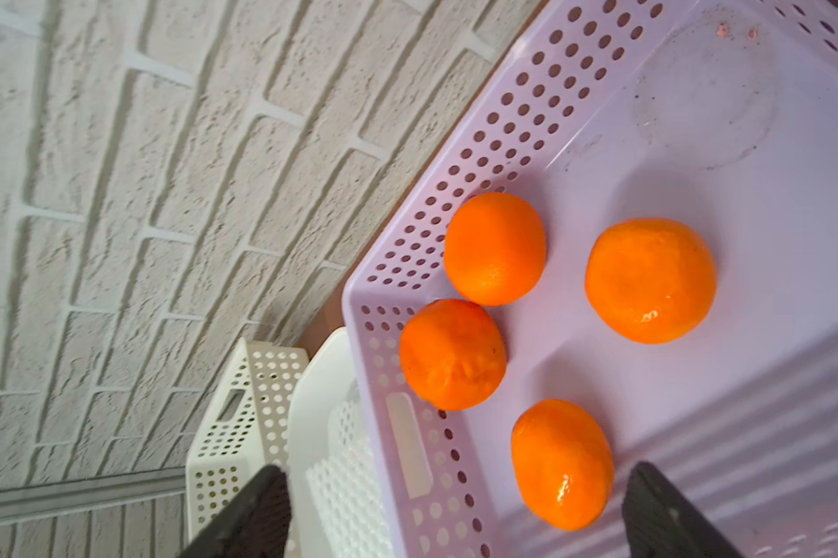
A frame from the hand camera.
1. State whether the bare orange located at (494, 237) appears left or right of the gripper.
Right
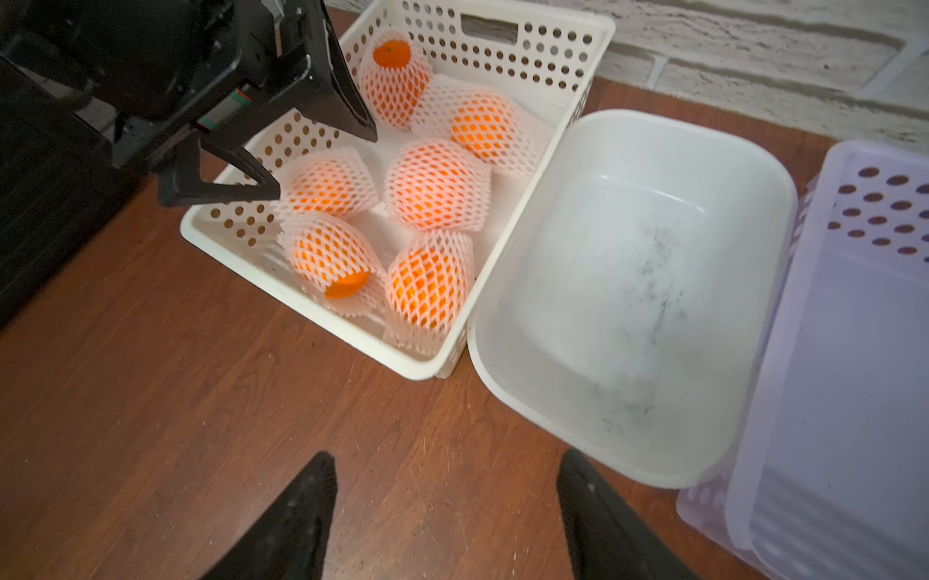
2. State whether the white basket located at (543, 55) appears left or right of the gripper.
Right
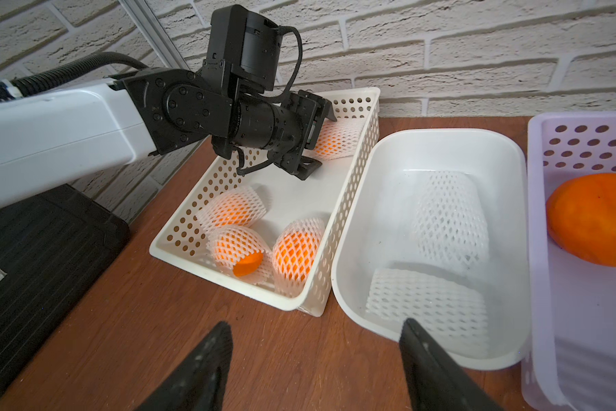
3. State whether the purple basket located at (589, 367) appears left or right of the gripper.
Right
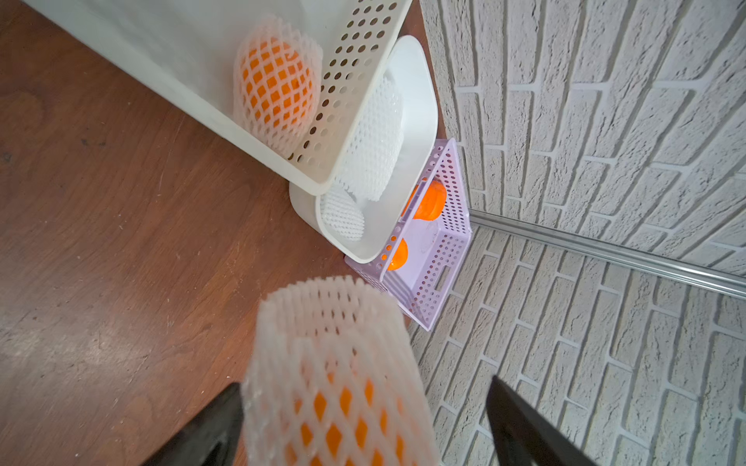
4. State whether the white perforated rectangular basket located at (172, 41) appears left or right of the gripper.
Left
